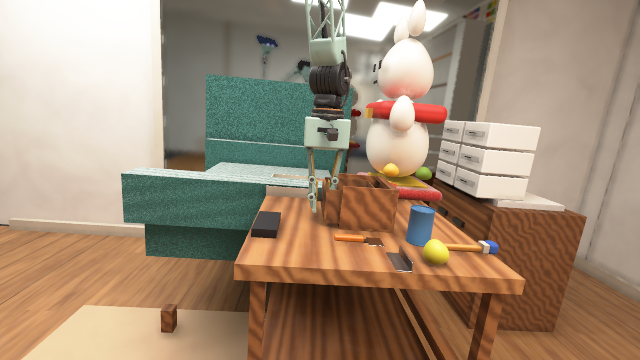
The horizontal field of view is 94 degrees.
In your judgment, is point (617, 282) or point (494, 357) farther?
point (617, 282)

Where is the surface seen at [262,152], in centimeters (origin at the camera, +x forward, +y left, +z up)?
(194.1, 37.2, 17.8)

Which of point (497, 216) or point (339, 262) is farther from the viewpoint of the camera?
point (497, 216)

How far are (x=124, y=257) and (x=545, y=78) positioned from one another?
3276 mm

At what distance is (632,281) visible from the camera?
208.9 cm

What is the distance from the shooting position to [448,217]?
1862 mm

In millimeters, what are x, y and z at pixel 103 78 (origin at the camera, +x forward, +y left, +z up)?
(2121, 1528, 716)

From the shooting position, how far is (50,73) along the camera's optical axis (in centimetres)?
209.7

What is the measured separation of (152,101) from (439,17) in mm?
2085

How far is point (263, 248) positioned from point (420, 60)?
0.878m

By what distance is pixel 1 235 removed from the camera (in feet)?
7.008

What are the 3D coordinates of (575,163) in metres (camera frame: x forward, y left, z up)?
(2.434, -2.070, 0.134)

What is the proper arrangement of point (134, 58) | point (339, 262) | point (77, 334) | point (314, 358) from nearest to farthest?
1. point (339, 262)
2. point (314, 358)
3. point (77, 334)
4. point (134, 58)

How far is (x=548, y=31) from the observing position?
2200 millimetres

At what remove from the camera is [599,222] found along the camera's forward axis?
2347 mm

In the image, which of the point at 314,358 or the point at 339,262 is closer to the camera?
the point at 339,262

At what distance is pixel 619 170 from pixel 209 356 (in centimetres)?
296.5

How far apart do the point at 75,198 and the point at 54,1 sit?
1367 millimetres

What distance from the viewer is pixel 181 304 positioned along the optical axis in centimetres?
158.0

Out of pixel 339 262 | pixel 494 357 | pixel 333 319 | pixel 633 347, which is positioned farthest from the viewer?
pixel 633 347

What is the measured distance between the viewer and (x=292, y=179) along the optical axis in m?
1.176

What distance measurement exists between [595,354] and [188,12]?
2.976m

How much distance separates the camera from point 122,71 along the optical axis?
2117 mm
